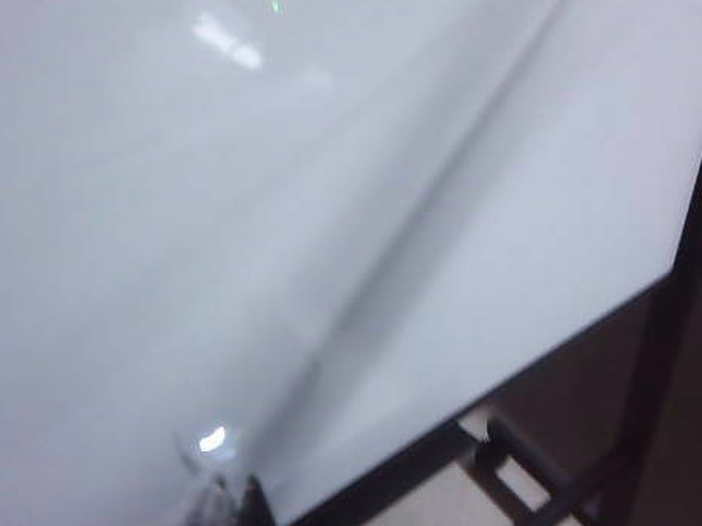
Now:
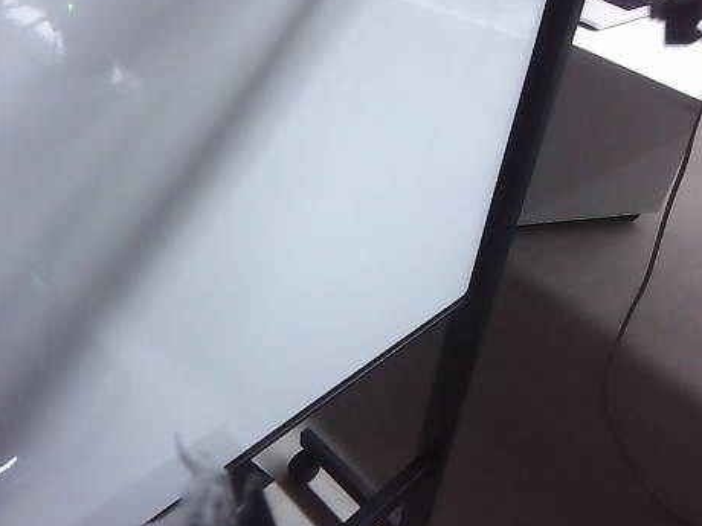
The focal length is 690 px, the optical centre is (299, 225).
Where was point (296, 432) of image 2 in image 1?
[485, 417]
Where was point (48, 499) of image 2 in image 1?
[287, 440]
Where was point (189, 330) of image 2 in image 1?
[404, 295]
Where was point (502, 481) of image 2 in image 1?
out of view
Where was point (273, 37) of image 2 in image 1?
[484, 24]
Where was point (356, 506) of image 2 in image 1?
[547, 496]
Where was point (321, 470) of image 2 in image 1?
[509, 459]
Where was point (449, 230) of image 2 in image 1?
[652, 206]
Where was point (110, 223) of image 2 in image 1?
[344, 197]
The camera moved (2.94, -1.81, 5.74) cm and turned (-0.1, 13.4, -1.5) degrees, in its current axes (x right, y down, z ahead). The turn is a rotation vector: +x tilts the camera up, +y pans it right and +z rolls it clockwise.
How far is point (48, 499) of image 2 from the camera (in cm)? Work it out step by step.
Same point in image 1: (287, 440)
Lens distortion: small
With the camera's turn undone = (287, 440) rotated by (0.1, -13.4, 1.5) degrees = (116, 443)
Shift in x = 116 - 48 = 68 px
Pixels from centre = 116 - 299 = -183 px
Depth = (focal length * move right - pixels from centre * move ahead) / shift = (690 * 2.94 - (-183) * 5.74) / 68 = (2028.6 - (-1050.42)) / 68 = 3079.02 / 68 = 45.3 cm
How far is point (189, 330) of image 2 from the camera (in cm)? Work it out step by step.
Same point in image 1: (404, 295)
Lens distortion: small
With the camera's turn undone = (404, 295) rotated by (0.1, -13.4, 1.5) degrees = (240, 294)
Shift in x = 240 - 189 = 51 px
Pixels from centre = 240 - 299 = -59 px
Depth = (focal length * move right - pixels from centre * move ahead) / shift = (690 * 2.94 - (-59) * 5.74) / 51 = (2028.6 - (-338.66)) / 51 = 2367.26 / 51 = 46.4 cm
